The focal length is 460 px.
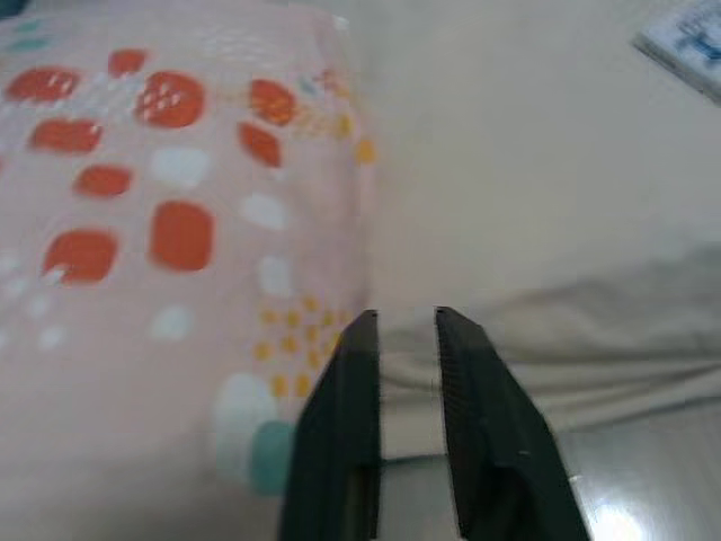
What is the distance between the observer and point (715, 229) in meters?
0.27

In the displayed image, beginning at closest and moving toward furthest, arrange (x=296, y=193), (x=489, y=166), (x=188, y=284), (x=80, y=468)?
(x=80, y=468) < (x=188, y=284) < (x=296, y=193) < (x=489, y=166)

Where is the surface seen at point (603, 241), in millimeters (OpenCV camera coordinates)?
(148, -14, 278)

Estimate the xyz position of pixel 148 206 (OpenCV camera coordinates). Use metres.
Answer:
(-0.088, -0.024, 0.189)

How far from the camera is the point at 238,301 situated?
19.0 cm

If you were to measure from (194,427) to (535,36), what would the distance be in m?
0.43

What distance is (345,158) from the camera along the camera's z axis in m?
0.31

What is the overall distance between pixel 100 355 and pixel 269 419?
0.07 meters

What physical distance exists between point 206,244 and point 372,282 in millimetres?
122

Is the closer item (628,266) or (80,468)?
(80,468)

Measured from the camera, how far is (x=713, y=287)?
0.27 meters

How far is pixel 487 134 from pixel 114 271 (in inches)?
11.12

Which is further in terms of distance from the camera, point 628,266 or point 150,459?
point 628,266

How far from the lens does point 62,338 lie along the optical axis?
6.07 inches

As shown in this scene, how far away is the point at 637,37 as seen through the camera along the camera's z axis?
385 mm

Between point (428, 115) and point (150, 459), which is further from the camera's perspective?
point (428, 115)

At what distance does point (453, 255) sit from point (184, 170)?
6.58 inches

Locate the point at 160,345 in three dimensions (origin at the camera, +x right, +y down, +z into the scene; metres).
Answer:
(-0.072, 0.029, 0.165)

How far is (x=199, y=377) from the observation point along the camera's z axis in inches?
6.59

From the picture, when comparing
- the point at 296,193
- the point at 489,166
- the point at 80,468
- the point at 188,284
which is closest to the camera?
the point at 80,468

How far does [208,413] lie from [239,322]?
0.04 metres

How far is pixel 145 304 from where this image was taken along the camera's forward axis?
0.17 meters

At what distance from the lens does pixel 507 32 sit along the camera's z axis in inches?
16.93
